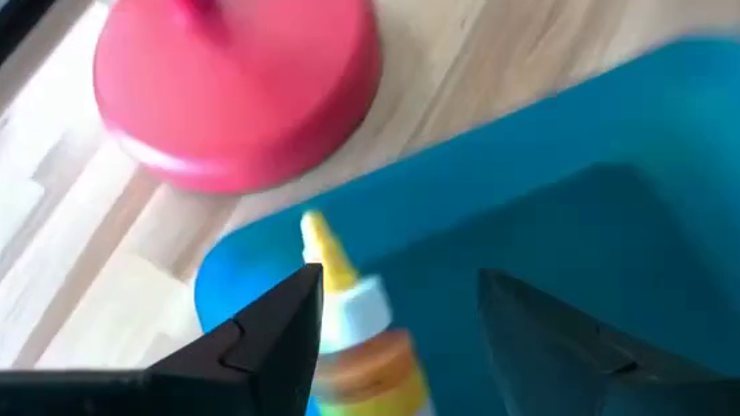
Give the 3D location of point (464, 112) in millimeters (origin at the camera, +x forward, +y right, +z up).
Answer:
(205, 44, 45)

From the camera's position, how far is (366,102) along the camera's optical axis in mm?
207

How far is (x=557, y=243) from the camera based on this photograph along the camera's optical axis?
188 mm

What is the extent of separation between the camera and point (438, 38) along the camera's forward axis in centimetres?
22.1

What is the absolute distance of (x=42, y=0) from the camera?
26.4 cm

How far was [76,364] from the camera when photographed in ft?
0.628

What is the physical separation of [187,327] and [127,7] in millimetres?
163

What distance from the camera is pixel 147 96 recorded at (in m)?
0.199

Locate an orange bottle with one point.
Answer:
[363,356]

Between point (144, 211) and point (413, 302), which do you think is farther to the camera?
point (144, 211)

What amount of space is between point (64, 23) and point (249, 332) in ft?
0.938

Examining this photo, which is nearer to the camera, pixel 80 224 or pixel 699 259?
pixel 699 259

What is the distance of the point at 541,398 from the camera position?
0.251 feet

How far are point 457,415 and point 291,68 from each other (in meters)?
0.161

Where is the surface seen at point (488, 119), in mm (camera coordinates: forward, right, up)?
(202, 55, 41)

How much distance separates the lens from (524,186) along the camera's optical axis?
0.192 metres

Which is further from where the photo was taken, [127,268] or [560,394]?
[127,268]

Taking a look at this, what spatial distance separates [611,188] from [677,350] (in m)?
0.071
